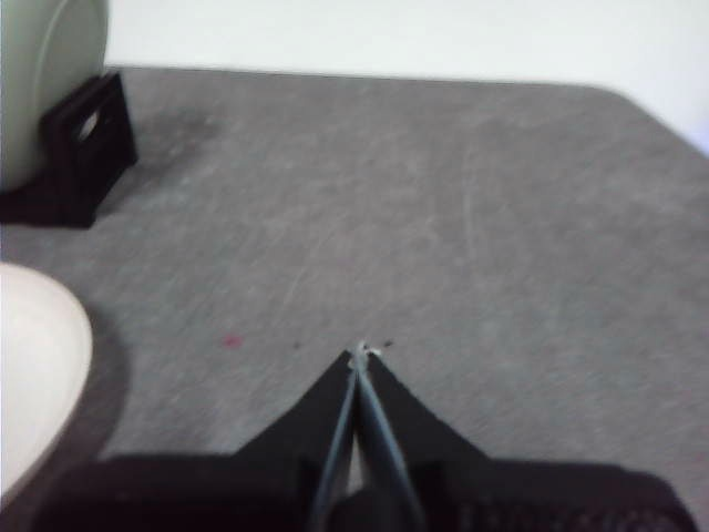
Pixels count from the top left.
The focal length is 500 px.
[request] Estimate the camera's range to the spot at (584, 423). In cm, please. Number only.
[reply] 25.3
[request] depth from camera for the spot at (216, 136)
In cm, please. Number only.
[reply] 51.7
[request] hey which is further back, the spot at (283, 172) or the yellow plate at (38, 365)
[reply] spot at (283, 172)
[request] Of the spot at (20, 453) and the spot at (576, 37), which sits deeper in the scene?
[reply] spot at (576, 37)
[request] What's the depth of the spot at (181, 274) in this frame, in cm? Number only.
[reply] 33.1
[request] Is the gap between the camera and the spot at (456, 285) smaller than 64 cm?
[reply] yes
[request] Give an estimate of the distance between the spot at (576, 37) and the spot at (283, 172). In cm, please. Number only.
[reply] 48.7
